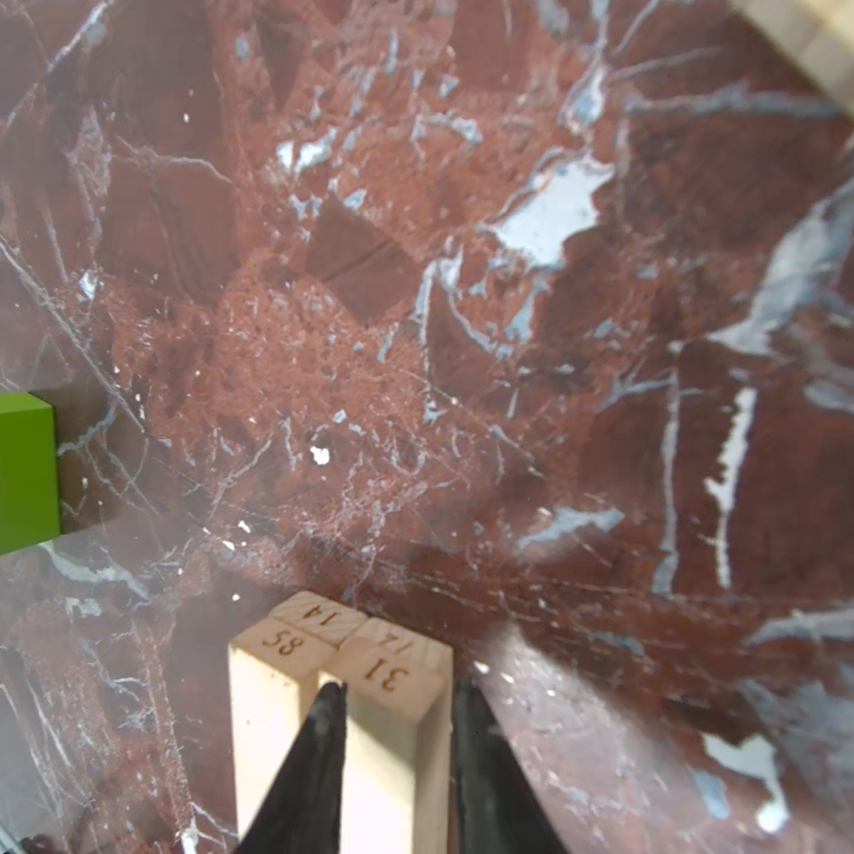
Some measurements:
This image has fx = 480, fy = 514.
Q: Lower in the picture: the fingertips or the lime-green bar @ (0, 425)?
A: The fingertips are lower in the picture.
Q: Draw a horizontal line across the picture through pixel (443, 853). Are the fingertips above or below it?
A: In the picture, the fingertips are above pixel (443, 853).
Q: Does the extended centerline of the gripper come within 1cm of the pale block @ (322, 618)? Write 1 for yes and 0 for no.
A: 0
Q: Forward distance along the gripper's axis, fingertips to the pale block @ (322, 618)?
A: The pale block @ (322, 618): 3cm.
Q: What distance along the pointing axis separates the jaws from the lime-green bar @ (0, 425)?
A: Something like 12cm.
